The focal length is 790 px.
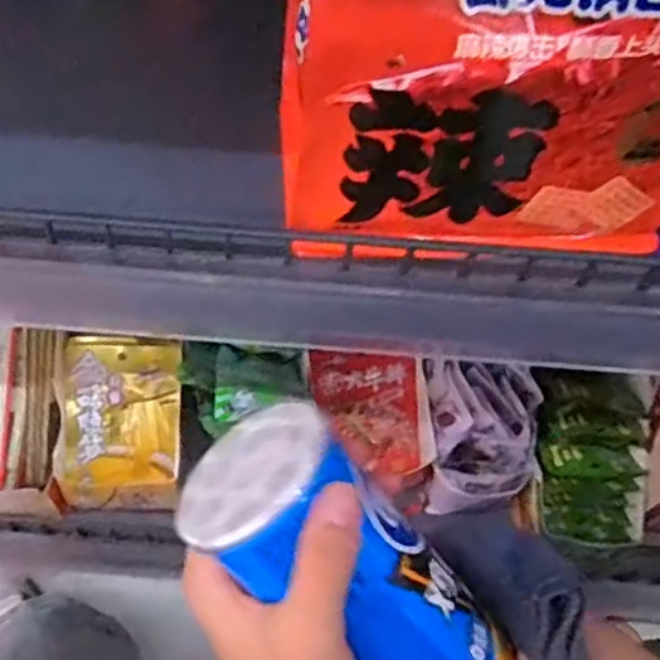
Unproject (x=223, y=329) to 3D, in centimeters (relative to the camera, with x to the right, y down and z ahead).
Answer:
(-6.0, -0.1, 43.2)

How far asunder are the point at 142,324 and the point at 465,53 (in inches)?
8.80

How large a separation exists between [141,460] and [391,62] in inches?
17.76

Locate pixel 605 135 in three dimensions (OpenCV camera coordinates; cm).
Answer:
(12.0, -8.7, 36.5)

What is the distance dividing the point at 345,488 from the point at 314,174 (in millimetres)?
163

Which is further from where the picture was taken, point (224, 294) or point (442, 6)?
point (224, 294)

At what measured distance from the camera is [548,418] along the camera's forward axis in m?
0.662

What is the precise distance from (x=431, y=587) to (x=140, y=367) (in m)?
0.397

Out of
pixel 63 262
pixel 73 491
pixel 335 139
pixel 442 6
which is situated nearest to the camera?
pixel 442 6

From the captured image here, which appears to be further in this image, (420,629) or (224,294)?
(224,294)

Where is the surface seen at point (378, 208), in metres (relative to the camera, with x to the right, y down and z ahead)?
(0.022, -0.060, 0.393)

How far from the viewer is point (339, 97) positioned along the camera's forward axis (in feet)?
1.102

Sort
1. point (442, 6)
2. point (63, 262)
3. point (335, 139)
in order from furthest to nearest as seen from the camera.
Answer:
point (63, 262) → point (335, 139) → point (442, 6)

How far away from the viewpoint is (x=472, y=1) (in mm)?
310

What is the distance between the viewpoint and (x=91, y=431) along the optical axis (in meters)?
0.662

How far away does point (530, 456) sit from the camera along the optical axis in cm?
66.6

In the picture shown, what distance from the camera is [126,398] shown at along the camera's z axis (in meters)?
0.656

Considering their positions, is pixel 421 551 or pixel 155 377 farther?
pixel 155 377

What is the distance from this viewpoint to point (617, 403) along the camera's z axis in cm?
66.2

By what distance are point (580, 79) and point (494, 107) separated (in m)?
0.035

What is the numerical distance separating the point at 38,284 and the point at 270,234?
5.19 inches

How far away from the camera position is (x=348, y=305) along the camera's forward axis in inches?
16.52

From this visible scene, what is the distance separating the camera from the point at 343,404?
2.285ft
